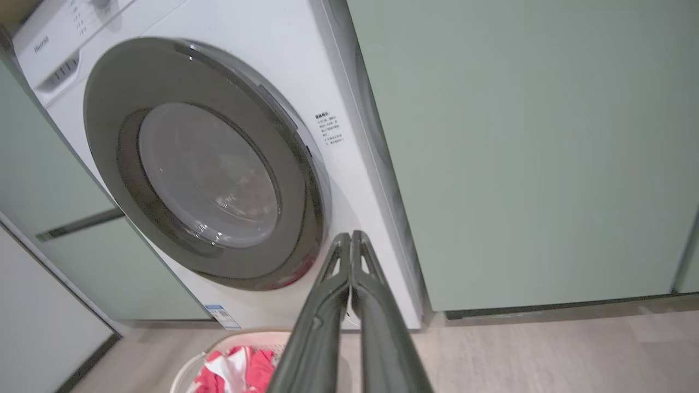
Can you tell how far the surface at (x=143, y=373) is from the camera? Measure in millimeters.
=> I'd estimate 825 mm.
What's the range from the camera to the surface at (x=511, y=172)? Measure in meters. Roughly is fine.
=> Roughly 0.38 m.
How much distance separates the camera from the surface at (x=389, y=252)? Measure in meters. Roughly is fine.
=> Roughly 0.50 m from the viewpoint.
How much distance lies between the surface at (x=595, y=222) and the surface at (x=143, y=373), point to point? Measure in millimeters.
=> Around 1245 mm, point to point.
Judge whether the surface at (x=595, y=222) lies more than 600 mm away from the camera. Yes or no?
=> No
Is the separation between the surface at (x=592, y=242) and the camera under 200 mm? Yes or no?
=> No
